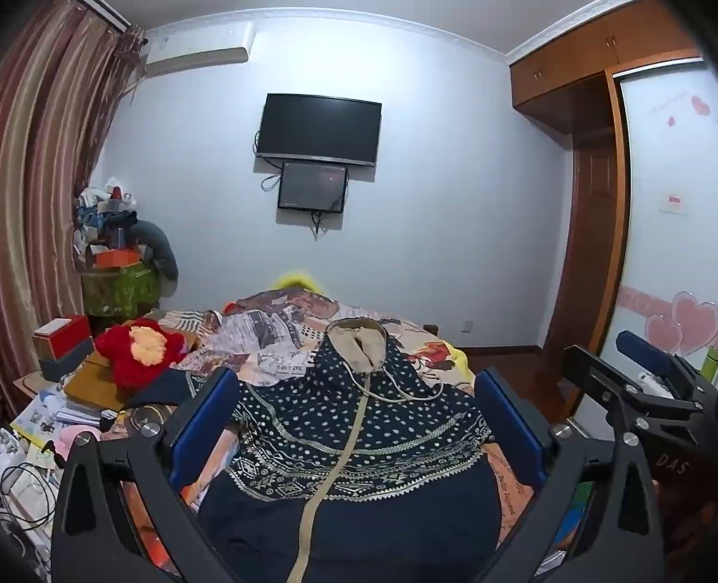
Estimate the camera's range to the surface at x=298, y=497. In m, please. Answer in JSON.
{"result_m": 0.28}
If you measured straight from the surface at x=449, y=276 to the surface at x=313, y=443 with a ruler, what would you get? In m, please. Answer in JSON.
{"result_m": 1.71}
What's the z-distance of the surface at x=313, y=443 from the camera? In m, please. Answer in JSON.
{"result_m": 0.45}
need distance the surface at x=298, y=497 to the surface at x=543, y=317
In m, please. Answer in JSON.
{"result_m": 2.60}
is the surface at x=421, y=512 more distant from the lens than the surface at x=308, y=242
Answer in JSON.
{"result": false}
what is distance of the surface at x=176, y=283 to the camera
In m, please. Answer in JSON.
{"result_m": 1.68}
How far from the camera would you say the surface at x=449, y=276 is? In m, please. Answer in JSON.
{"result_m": 1.95}
The surface at x=543, y=317 — depth? In m, please. Answer in JSON.
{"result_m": 2.19}
